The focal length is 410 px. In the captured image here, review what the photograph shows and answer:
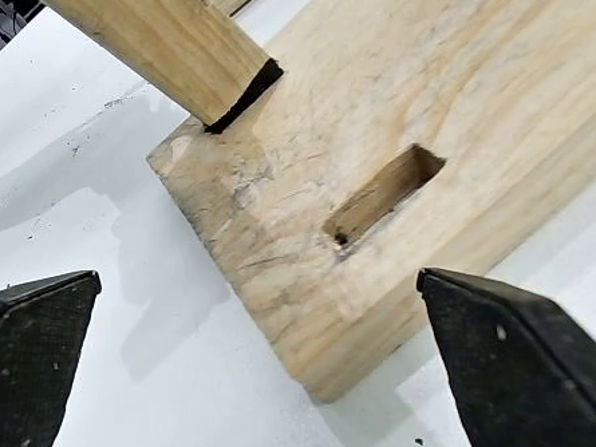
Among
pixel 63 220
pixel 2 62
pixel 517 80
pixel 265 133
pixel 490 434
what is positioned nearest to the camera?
pixel 490 434

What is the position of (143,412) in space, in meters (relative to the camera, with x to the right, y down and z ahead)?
(-0.059, 0.073, 0.146)

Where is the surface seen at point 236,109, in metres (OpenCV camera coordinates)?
(-0.027, -0.050, 0.181)

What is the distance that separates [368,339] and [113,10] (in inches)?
5.64

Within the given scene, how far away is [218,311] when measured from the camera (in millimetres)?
156

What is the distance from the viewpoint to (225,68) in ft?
0.566

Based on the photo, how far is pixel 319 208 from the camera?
132 millimetres

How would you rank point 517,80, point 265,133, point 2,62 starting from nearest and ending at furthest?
point 517,80 → point 265,133 → point 2,62

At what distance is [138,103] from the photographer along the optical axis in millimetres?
283

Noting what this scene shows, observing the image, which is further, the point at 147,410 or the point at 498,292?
the point at 147,410

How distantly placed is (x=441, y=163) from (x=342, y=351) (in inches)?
2.37

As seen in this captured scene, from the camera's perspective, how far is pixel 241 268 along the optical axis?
134mm

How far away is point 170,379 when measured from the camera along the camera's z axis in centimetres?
14.9

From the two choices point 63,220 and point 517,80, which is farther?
point 63,220

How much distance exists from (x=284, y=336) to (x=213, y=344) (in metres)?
0.047

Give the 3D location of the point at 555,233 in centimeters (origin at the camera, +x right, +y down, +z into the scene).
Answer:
(7.0, 0.3, 11.8)

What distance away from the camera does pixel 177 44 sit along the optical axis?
6.36 inches

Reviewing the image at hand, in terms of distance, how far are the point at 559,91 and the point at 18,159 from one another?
379 millimetres

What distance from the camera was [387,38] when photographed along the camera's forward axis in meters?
0.160

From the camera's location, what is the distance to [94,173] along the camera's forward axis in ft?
0.865

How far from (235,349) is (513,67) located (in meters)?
0.124

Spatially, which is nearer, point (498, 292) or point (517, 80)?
point (498, 292)

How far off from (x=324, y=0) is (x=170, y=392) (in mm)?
182
